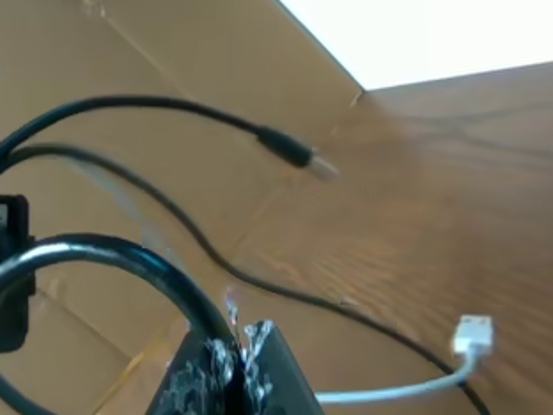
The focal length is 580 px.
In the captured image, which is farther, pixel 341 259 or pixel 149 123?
pixel 149 123

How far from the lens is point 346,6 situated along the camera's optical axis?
0.836m

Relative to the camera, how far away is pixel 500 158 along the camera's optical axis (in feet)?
1.955

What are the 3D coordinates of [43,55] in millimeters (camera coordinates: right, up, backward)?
(-354, 230, -830)

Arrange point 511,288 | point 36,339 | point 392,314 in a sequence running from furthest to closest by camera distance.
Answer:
point 36,339 > point 392,314 > point 511,288

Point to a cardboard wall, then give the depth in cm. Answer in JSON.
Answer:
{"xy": [194, 29], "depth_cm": 90.5}

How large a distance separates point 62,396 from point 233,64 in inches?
23.39

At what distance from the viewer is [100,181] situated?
0.876m

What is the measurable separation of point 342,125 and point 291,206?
0.602ft

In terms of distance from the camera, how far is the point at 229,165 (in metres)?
0.947

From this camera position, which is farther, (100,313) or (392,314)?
(100,313)

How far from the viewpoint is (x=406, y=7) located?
74.4 cm

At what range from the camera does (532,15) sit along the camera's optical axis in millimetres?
610

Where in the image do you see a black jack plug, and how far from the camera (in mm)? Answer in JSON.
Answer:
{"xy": [311, 158], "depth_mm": 980}

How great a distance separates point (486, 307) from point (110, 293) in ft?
1.991

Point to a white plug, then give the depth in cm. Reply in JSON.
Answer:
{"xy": [474, 330], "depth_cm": 47.0}

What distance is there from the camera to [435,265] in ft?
1.846

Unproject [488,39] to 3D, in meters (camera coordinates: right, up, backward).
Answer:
(0.248, 0.198, -0.690)

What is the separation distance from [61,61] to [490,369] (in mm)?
714

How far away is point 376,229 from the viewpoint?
679mm
